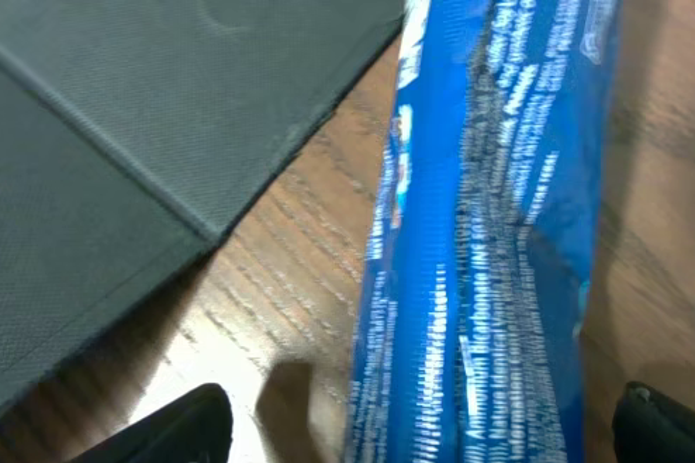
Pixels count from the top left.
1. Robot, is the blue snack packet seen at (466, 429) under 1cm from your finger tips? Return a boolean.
False
